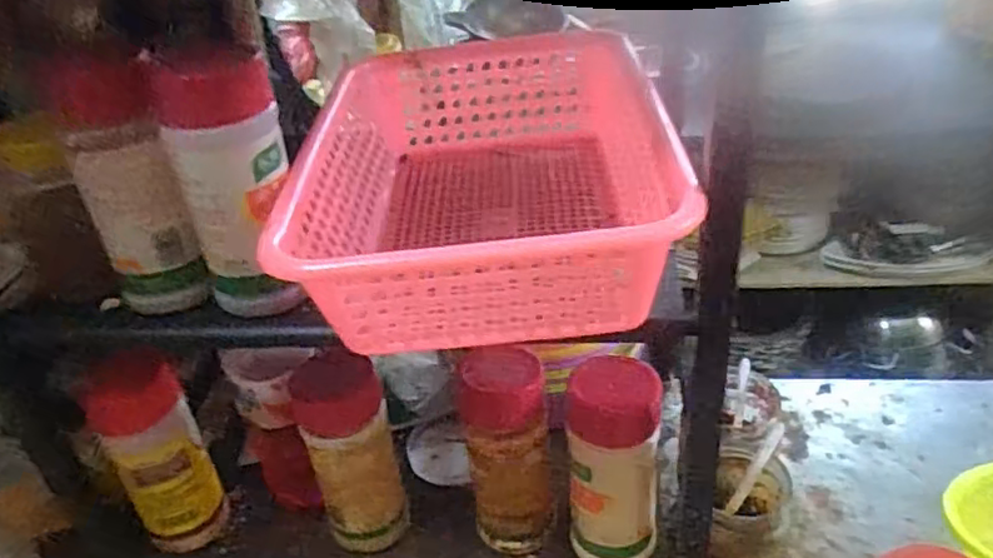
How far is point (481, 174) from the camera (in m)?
0.493
